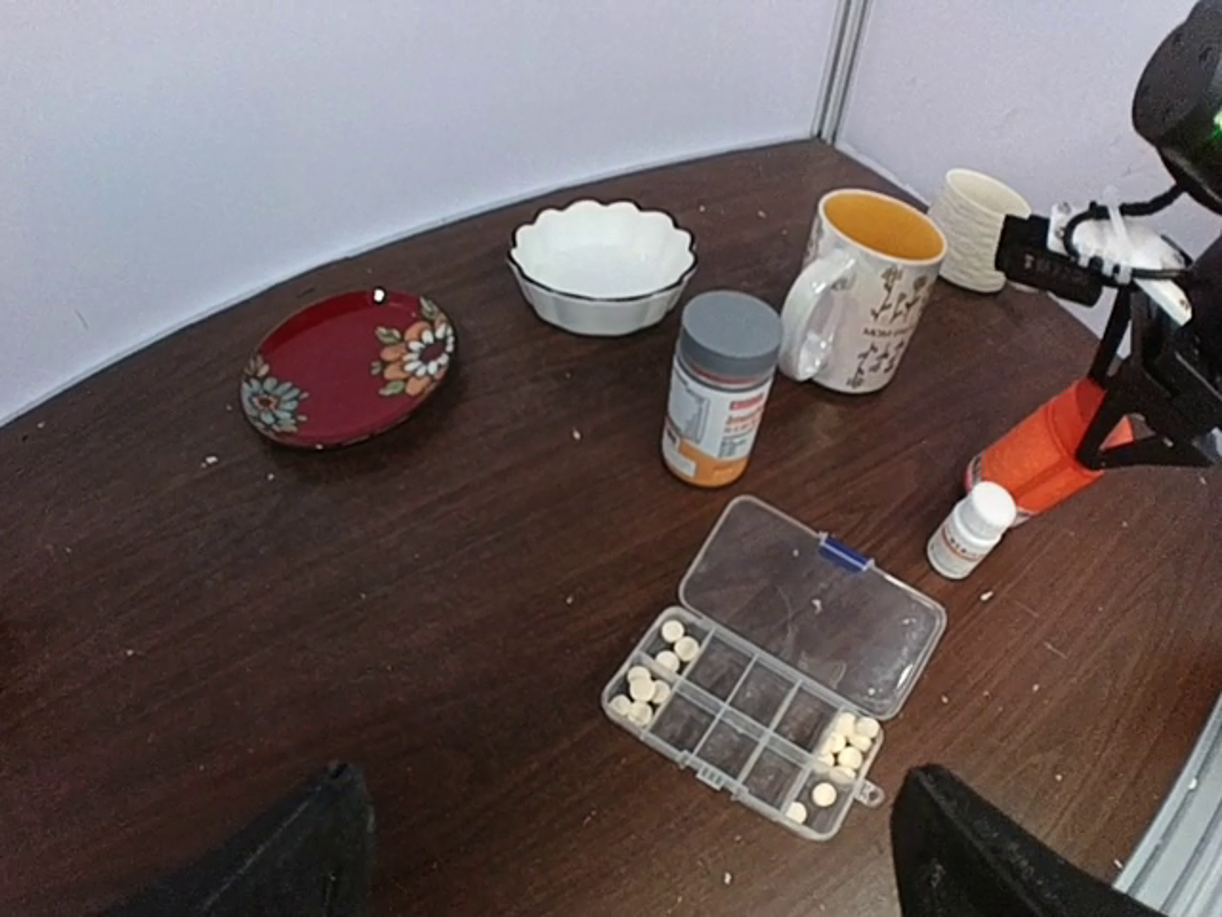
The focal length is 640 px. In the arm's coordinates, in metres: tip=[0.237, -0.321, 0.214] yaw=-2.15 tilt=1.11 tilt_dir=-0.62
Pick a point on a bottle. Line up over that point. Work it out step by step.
Bottle: pixel (982, 516)
Where the gripper would land: (602, 881)
Error right in the image ≈ 0.198 m
Error up in the image ≈ 0.164 m
Image right, in the arm's axes = (cos(yaw), sin(yaw)) = (cos(-2.15), sin(-2.15)) = (-0.547, -0.837)
Image up, in the arm's axes = (-sin(yaw), cos(yaw)) = (0.837, -0.547)
Move = error right × image right + error up × image up = 0.198 × (-0.547, -0.837) + 0.164 × (0.837, -0.547) = (0.029, -0.255) m
Goal = tip + move = (0.237, -0.321) + (0.029, -0.255) = (0.266, -0.576) m
Length of the move = √(0.029² + (-0.255)²) = 0.257 m
Lined up already (within 0.02 m)? 0.257 ≥ 0.02, so no
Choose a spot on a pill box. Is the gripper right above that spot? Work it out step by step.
Pill box: pixel (812, 639)
Where the gripper would land: (602, 881)
Error right in the image ≈ 0.109 m
Error up in the image ≈ 0.122 m
Image right, in the arm's axes = (cos(yaw), sin(yaw)) = (cos(-2.15), sin(-2.15)) = (-0.547, -0.837)
Image up, in the arm's axes = (-sin(yaw), cos(yaw)) = (0.837, -0.547)
Move = error right × image right + error up × image up = 0.109 × (-0.547, -0.837) + 0.122 × (0.837, -0.547) = (0.042, -0.158) m
Goal = tip + move = (0.237, -0.321) + (0.042, -0.158) = (0.279, -0.479) m
Length of the move = √(0.042² + (-0.158)²) = 0.163 m
Lined up (within 0.02 m)? 0.163 ≥ 0.02, so no
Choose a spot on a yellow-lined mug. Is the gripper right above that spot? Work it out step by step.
Yellow-lined mug: pixel (860, 295)
Where the gripper would land: (602, 881)
Error right in the image ≈ 0.145 m
Error up in the image ≈ 0.300 m
Image right, in the arm's axes = (cos(yaw), sin(yaw)) = (cos(-2.15), sin(-2.15)) = (-0.547, -0.837)
Image up, in the arm's axes = (-sin(yaw), cos(yaw)) = (0.837, -0.547)
Move = error right × image right + error up × image up = 0.145 × (-0.547, -0.837) + 0.300 × (0.837, -0.547) = (0.172, -0.285) m
Goal = tip + move = (0.237, -0.321) + (0.172, -0.285) = (0.409, -0.606) m
Length of the move = √(0.172² + (-0.285)²) = 0.333 m
Lined up (within 0.02 m)? 0.333 ≥ 0.02, so no
